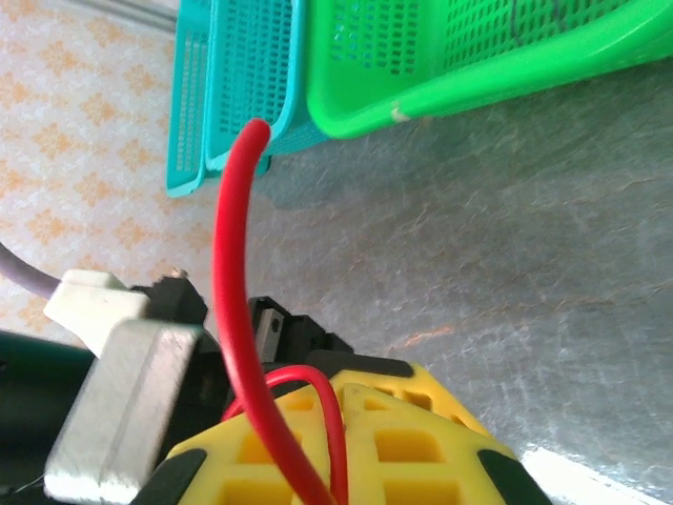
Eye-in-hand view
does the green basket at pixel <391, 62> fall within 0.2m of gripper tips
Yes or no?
no
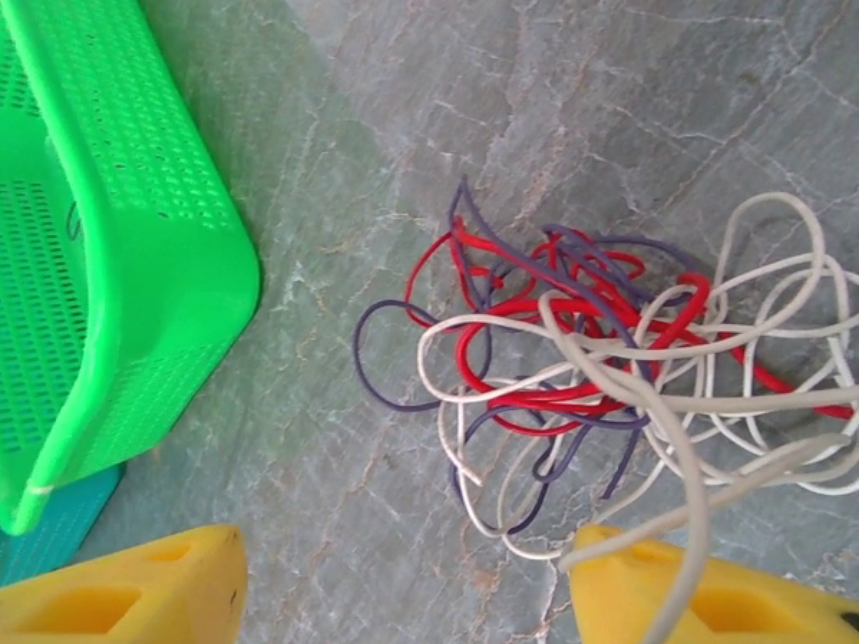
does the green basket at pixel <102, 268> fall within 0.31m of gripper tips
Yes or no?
yes
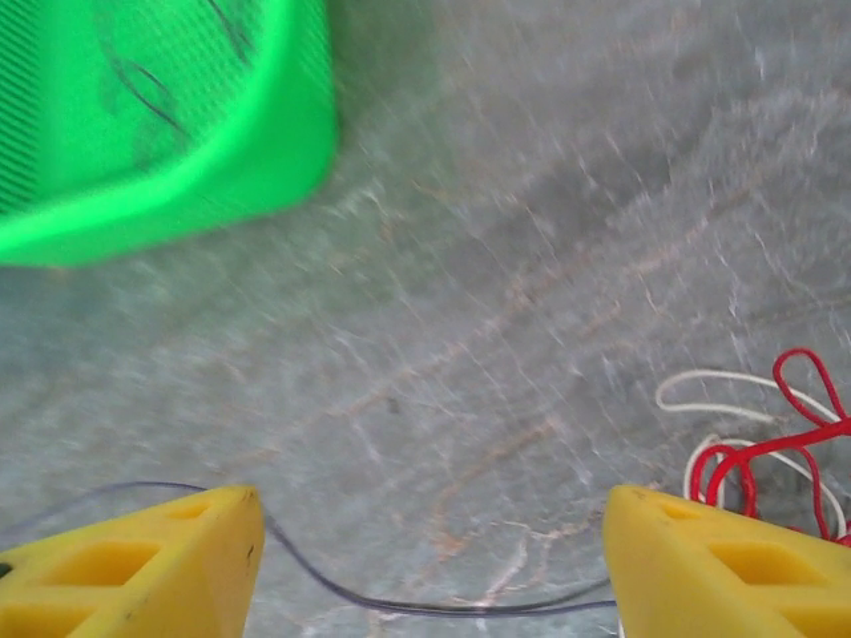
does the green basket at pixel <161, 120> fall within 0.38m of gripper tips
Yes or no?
yes
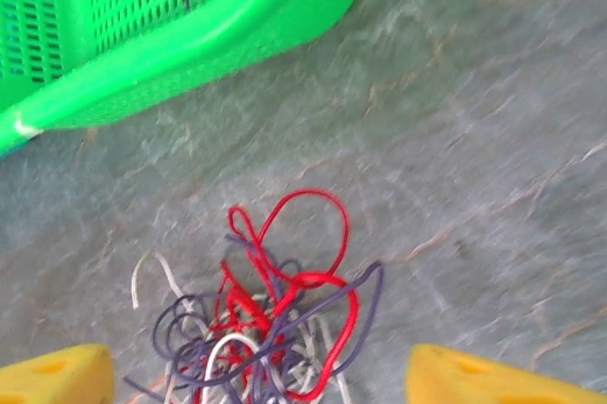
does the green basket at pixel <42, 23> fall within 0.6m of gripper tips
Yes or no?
yes
